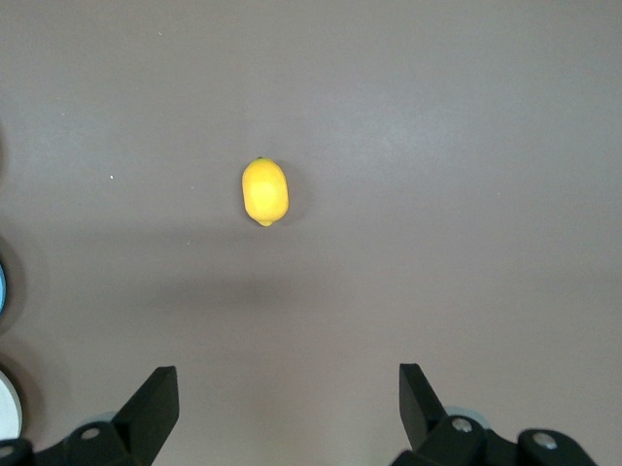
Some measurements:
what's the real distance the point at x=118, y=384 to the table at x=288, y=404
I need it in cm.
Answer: My estimate is 27 cm.
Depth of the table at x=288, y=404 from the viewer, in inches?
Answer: I'd estimate 24 in.
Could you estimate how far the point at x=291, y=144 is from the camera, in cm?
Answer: Maybe 53 cm.
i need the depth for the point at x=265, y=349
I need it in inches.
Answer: Around 23 in.
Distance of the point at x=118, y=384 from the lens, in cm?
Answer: Roughly 60 cm from the viewpoint.
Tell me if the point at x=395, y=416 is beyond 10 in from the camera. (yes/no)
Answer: yes
